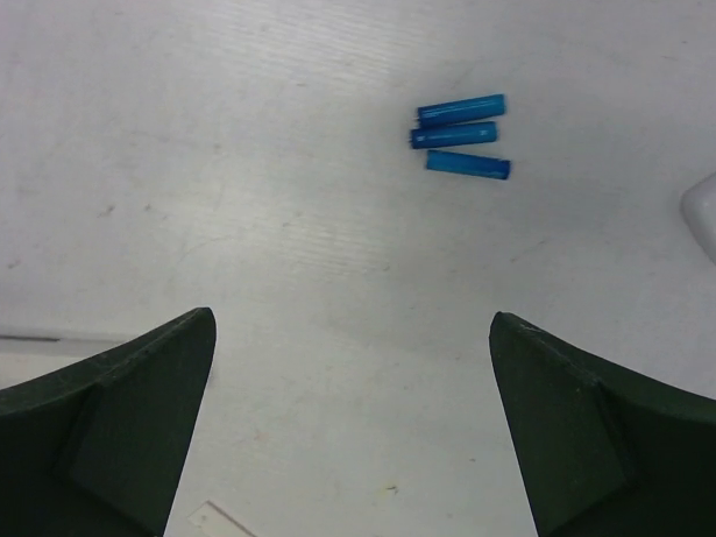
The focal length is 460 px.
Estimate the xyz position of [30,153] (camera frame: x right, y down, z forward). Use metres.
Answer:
(-0.188, -0.066, 0.261)

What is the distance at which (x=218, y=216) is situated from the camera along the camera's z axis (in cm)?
26.4

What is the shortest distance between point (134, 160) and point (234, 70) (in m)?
0.078

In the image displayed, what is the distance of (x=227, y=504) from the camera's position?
34.5 cm

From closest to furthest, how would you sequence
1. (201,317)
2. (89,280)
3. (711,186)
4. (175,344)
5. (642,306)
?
1. (175,344)
2. (201,317)
3. (711,186)
4. (642,306)
5. (89,280)

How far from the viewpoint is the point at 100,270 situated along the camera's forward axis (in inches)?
11.18

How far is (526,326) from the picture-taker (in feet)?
0.407

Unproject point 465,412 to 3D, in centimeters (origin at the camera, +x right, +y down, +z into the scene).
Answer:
(6.9, 9.3, 29.4)

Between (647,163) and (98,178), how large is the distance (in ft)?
0.983

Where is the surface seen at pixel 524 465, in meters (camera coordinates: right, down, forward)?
(0.043, 0.050, 0.117)

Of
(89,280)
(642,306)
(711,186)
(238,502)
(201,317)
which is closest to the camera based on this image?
(201,317)

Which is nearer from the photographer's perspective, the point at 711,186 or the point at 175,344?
the point at 175,344

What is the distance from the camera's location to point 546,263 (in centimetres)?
25.4

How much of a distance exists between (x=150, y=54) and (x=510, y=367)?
23.1cm

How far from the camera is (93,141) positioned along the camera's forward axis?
0.837 ft

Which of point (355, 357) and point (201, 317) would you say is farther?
point (355, 357)

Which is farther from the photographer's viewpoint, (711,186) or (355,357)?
(355,357)

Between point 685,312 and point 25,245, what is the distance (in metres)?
0.395

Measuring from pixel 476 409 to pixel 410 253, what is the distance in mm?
114

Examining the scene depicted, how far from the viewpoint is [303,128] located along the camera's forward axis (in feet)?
0.792

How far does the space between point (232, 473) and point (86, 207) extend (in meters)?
0.207

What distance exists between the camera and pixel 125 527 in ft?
0.302

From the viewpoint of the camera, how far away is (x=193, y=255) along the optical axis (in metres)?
0.274
